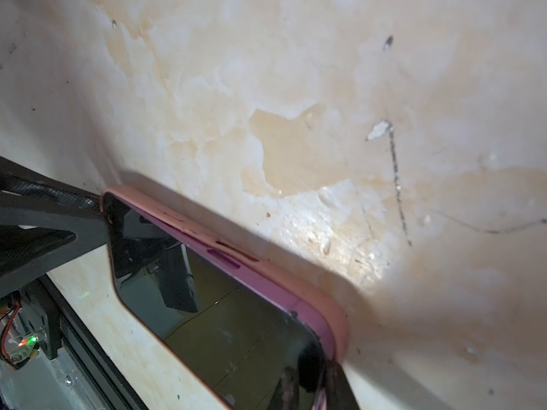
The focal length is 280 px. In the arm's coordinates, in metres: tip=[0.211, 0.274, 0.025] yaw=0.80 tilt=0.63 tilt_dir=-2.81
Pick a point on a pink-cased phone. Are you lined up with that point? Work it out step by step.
Pink-cased phone: at (281, 288)
Where the gripper would land if lowered straight down: (307, 379)
Gap right in the image ≈ -0.014 m
Gap up in the image ≈ 0.026 m
Image right, in the arm's axes = (cos(yaw), sin(yaw)) = (cos(0.80), sin(0.80)) = (0.697, 0.717)
Image up, in the arm's axes = (-sin(yaw), cos(yaw)) = (-0.717, 0.697)
Move = gap right · image right + gap up · image up = -0.014 · (0.697, 0.717) + 0.026 · (-0.717, 0.697) = (-0.028, 0.008) m
Target = tip + move = (0.211, 0.274) + (-0.028, 0.008) = (0.183, 0.282) m
Length of the move = √((-0.028)² + 0.008²) = 0.029 m
Lined up (within 0.02 m)? 0.029 ≥ 0.02, so no
